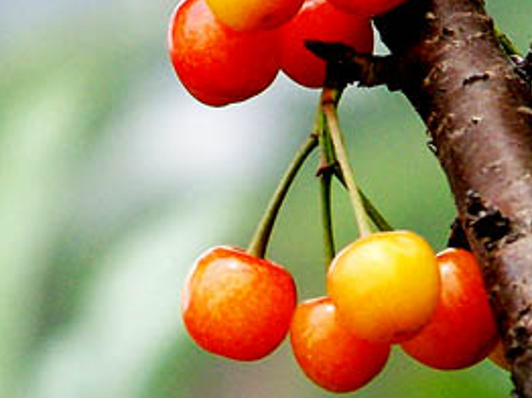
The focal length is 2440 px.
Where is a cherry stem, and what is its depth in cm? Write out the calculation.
Position in the image: (344, 159)
Edges: (325, 88), (366, 234)
Size in the image = √((366 − 325)² + (234 − 88)²) = 152 px
Physical size ≈ 2.3 cm
Depth = focal length × physical size ÷ size in the image = 2440 × 2.3 ÷ 152 = 36.9 cm
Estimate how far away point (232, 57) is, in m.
0.40
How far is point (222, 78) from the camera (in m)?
0.40
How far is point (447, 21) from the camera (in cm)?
36.6
